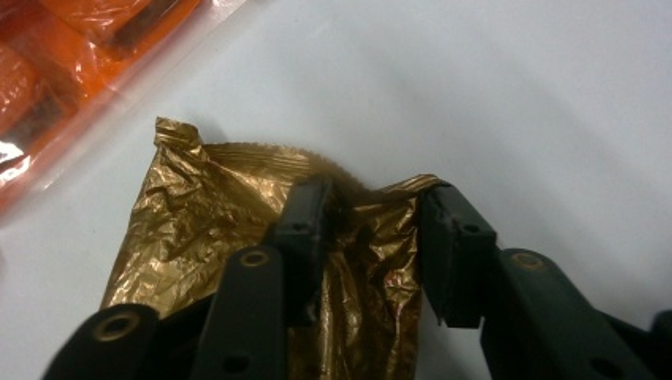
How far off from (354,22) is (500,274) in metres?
0.107

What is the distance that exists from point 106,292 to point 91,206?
5.0 cm

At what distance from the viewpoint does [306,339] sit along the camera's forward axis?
75mm

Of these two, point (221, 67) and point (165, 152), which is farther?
point (221, 67)

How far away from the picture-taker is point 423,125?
119 millimetres

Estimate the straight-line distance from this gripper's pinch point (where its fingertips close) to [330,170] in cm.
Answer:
1.7

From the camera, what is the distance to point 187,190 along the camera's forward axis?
0.291ft

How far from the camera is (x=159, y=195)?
0.287 feet

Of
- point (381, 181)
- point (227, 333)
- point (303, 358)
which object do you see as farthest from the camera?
point (381, 181)

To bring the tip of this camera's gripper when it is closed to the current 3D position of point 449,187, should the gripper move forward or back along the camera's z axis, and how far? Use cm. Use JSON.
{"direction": "back", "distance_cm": 2.3}

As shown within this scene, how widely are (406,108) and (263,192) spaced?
6.1cm

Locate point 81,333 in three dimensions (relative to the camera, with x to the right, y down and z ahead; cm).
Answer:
(-4.0, 2.3, 5.4)

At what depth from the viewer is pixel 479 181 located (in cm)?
11.3

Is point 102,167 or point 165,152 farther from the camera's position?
point 102,167

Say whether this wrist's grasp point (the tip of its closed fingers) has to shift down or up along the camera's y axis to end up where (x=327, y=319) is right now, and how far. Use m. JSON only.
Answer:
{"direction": "down", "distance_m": 0.022}

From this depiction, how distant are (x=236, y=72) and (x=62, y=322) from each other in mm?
102

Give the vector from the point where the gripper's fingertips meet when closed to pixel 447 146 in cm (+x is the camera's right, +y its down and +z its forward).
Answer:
(2.9, -2.1, 0.4)

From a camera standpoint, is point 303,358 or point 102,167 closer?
point 303,358

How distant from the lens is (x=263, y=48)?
5.20 inches

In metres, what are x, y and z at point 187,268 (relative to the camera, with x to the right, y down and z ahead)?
(-0.036, 0.019, 0.084)

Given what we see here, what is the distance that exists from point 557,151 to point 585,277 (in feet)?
0.134

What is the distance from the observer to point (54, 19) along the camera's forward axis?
123 millimetres

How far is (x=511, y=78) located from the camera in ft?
0.400

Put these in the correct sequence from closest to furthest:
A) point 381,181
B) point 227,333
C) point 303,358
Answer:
point 227,333
point 303,358
point 381,181

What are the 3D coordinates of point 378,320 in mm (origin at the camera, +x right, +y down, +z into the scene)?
(10, 31, 82)

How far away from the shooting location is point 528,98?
0.119 metres

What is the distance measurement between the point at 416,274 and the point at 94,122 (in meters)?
0.125
